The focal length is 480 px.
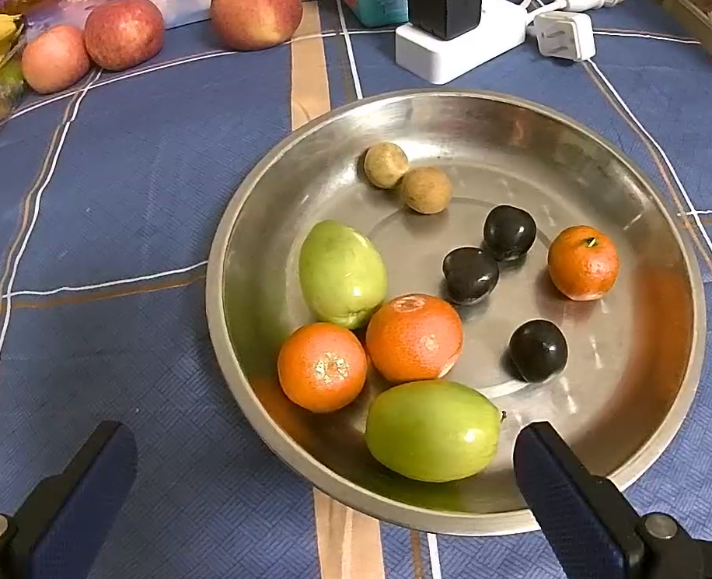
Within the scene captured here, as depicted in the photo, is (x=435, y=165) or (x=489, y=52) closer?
(x=435, y=165)

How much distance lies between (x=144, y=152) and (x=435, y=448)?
26.7 centimetres

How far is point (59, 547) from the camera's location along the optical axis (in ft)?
0.20

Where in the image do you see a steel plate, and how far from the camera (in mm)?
(620,163), 226 mm

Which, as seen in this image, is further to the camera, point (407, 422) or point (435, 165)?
point (435, 165)

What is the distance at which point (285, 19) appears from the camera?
335 millimetres

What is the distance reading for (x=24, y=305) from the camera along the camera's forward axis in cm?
24.0

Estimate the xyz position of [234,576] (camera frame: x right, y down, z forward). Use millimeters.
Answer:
(-47, 116, 163)

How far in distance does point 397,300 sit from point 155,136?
22.4 centimetres

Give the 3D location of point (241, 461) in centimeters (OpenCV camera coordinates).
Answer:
(-4.8, 7.3, 18.9)

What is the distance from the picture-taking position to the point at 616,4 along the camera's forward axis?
39.6 cm

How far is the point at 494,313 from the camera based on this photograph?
8.69 inches

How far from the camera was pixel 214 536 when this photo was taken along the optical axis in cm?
17.2

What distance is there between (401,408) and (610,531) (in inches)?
4.12

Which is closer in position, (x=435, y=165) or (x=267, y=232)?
(x=267, y=232)

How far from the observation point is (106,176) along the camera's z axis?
28.8 cm

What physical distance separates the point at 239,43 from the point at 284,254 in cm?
21.8

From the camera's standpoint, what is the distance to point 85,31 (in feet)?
1.12

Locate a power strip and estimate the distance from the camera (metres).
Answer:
(460, 55), 0.308 metres
